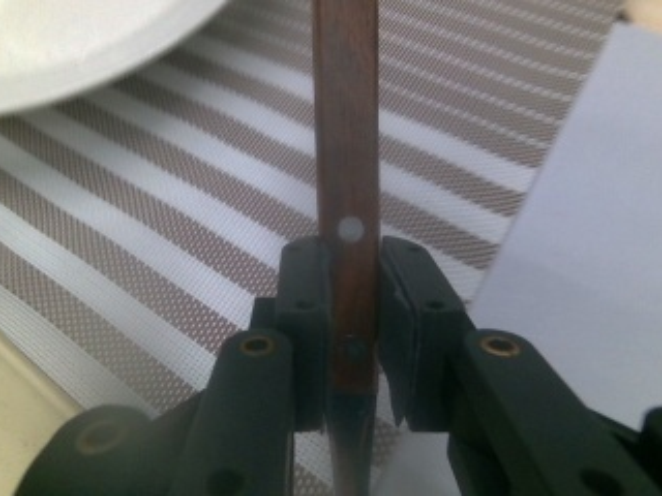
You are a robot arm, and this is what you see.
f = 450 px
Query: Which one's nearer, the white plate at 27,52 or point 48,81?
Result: Point 48,81
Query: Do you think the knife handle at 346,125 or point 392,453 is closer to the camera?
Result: The knife handle at 346,125
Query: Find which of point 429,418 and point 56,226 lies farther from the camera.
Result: Point 56,226
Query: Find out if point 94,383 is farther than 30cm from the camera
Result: No
